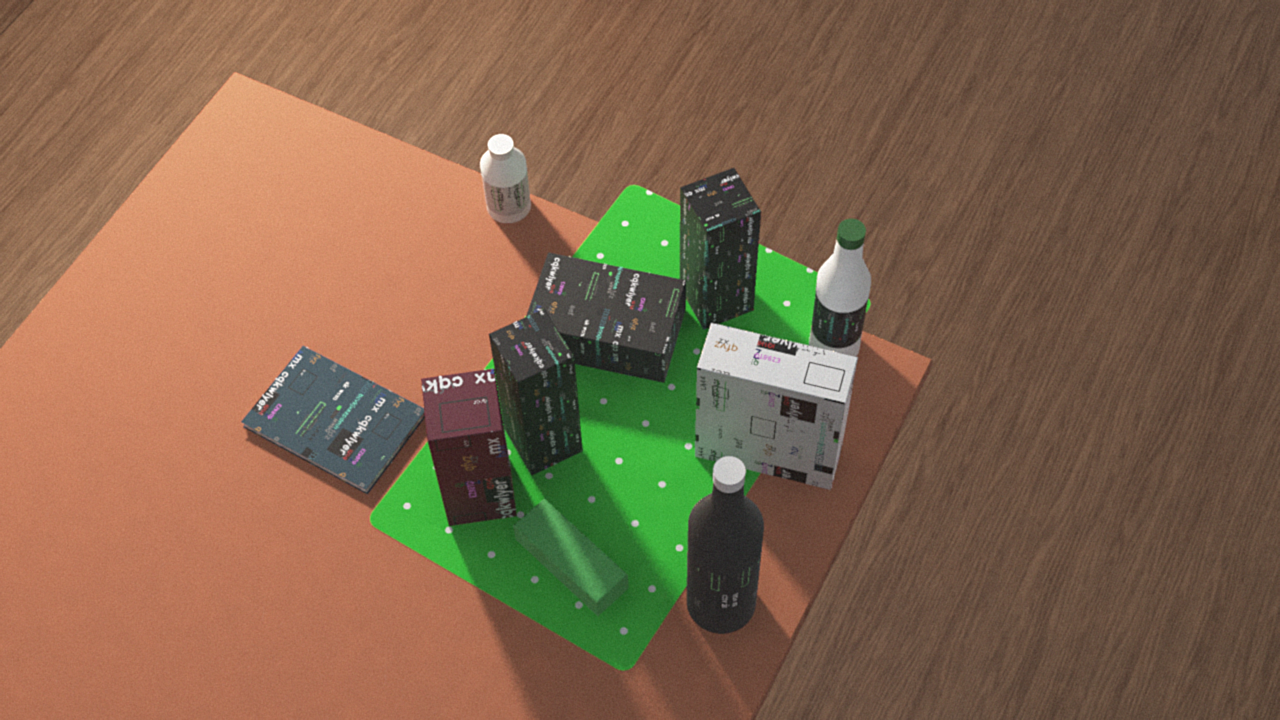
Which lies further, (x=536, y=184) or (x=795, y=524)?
(x=536, y=184)

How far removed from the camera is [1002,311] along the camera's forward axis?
3093 mm

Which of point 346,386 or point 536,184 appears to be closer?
point 346,386

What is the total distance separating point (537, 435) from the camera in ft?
6.065

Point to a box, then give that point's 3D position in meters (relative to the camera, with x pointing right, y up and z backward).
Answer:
(537, 391), at (-0.108, -0.033, -1.775)

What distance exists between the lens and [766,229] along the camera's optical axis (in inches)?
126.00

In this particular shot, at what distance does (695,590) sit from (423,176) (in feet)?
2.311

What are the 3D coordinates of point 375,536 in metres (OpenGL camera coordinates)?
(-0.296, -0.197, -1.879)

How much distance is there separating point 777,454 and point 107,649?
757 mm

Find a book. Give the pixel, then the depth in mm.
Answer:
(334,419), 1946 mm

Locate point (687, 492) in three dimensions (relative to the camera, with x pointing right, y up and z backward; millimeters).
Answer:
(54, -150, -1901)

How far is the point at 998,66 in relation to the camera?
3.408 metres

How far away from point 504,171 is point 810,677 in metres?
1.107

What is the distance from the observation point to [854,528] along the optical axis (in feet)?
9.396

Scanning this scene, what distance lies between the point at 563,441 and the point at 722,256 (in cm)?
27.5

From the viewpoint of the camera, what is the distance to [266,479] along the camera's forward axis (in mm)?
1920

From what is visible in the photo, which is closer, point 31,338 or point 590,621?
point 590,621

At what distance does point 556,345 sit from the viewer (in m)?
1.764

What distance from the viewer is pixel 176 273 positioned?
2074mm
